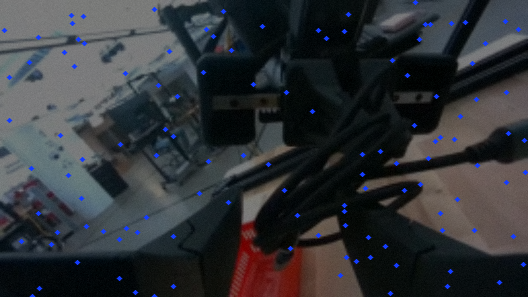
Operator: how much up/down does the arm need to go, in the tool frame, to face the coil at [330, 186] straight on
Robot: up 1.3 centimeters
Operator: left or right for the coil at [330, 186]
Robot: right
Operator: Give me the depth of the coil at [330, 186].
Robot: 9.2 centimeters
